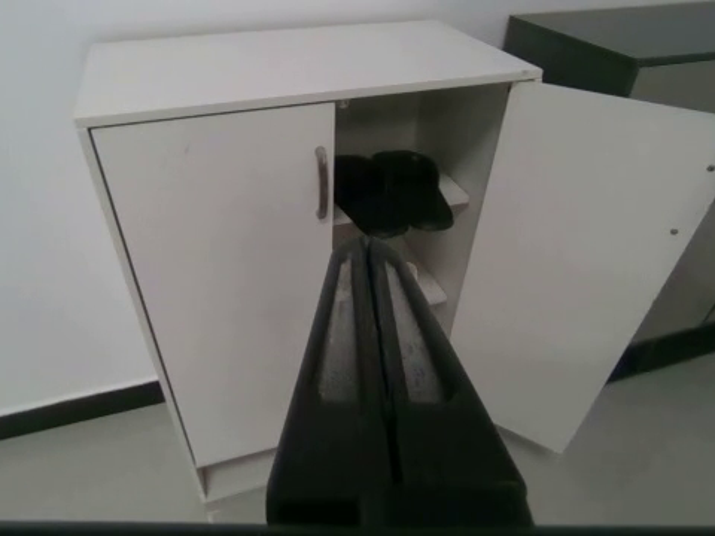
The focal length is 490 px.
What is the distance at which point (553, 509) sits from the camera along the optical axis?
0.89 m

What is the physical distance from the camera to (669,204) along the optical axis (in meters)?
0.53

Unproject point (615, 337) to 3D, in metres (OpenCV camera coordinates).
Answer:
(0.329, 0.089, 0.645)

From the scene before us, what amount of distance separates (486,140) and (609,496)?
0.72 m

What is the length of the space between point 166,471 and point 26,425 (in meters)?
0.29

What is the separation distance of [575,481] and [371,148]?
72.4 centimetres

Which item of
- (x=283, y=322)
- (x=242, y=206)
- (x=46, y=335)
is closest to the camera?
(x=242, y=206)

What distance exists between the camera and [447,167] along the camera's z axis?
0.73 meters

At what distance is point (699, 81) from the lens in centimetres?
62.8

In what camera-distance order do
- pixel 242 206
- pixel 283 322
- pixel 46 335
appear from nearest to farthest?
pixel 242 206, pixel 283 322, pixel 46 335

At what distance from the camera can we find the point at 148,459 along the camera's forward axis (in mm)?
888

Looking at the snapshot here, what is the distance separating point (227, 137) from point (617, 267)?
18.32 inches

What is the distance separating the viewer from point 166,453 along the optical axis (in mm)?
900

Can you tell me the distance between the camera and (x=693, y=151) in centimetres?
49.3

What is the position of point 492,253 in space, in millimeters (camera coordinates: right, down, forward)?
(178, -19, 666)

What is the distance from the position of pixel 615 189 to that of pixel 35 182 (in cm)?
73.1

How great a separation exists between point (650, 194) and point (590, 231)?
0.239ft

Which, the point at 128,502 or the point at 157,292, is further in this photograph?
the point at 128,502

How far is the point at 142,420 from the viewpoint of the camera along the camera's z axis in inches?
37.09

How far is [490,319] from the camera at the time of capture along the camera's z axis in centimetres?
72.8

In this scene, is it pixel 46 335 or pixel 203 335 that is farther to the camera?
pixel 46 335

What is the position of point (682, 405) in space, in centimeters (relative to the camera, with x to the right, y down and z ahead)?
(69.4, 29.5, 108.4)

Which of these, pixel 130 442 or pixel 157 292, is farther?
pixel 130 442
